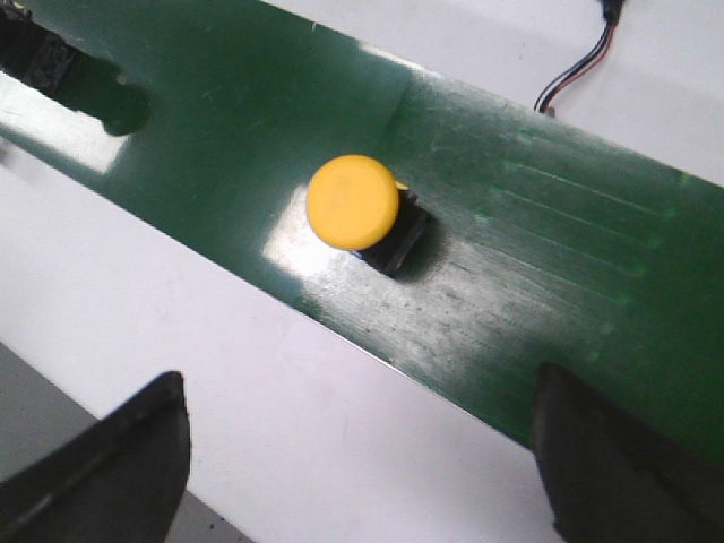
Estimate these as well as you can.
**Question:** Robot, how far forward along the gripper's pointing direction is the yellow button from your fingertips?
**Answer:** That'd be 10.8 centimetres.

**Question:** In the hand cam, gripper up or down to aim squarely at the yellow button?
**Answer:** Move the hand up.

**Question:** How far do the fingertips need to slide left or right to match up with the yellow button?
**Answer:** 0.6 centimetres to the left, approximately.

